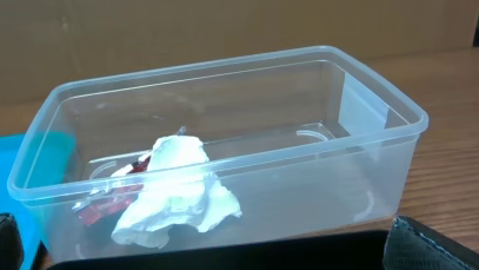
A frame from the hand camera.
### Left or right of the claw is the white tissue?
left

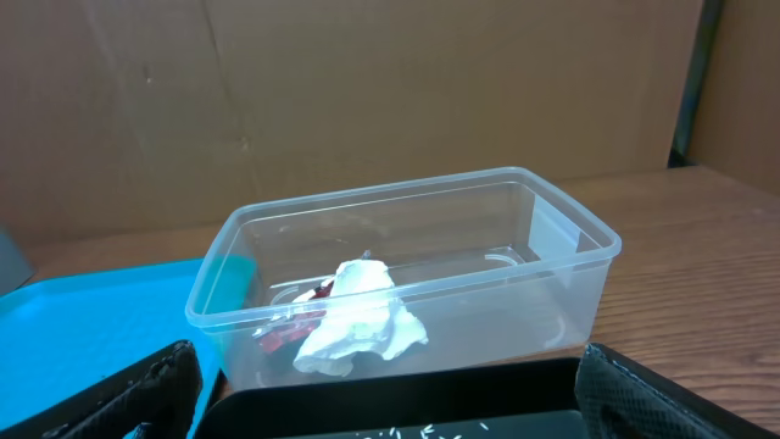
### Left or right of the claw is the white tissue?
left

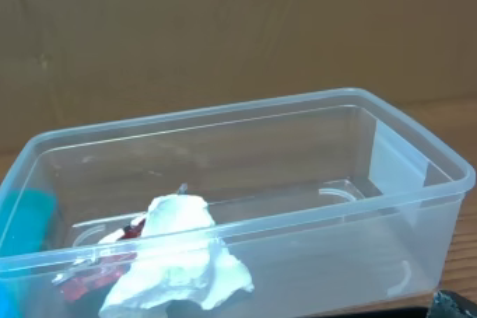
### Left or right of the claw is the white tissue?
left

